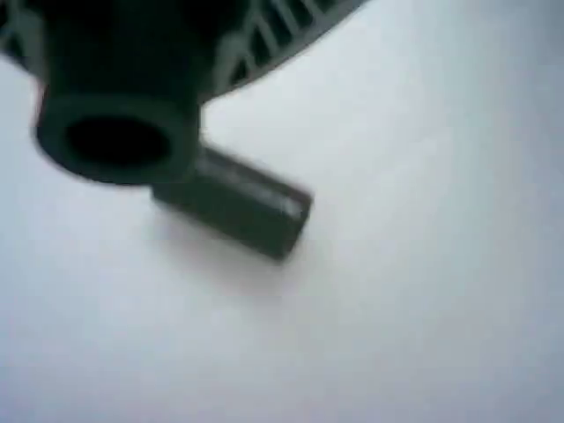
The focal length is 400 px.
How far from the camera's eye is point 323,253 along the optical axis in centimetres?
24.6

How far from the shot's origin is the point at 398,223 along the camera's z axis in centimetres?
24.6

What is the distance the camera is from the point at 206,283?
244mm

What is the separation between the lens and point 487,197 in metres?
0.247

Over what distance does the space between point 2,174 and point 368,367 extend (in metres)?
0.251

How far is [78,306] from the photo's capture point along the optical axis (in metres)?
0.241

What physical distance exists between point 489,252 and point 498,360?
0.274ft

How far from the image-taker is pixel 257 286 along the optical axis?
248 millimetres

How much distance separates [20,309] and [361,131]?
0.228 m

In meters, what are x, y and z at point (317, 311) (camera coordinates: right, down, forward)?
(0.017, 0.064, 0.257)

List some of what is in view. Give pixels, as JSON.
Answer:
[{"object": "black sleeve", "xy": [236, 204]}]

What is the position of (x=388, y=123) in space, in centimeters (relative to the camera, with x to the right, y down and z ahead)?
(5.5, -5.1, 22.9)

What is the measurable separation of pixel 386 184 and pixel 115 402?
224mm

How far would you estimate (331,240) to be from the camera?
24.4 centimetres

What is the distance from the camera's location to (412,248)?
0.251 metres
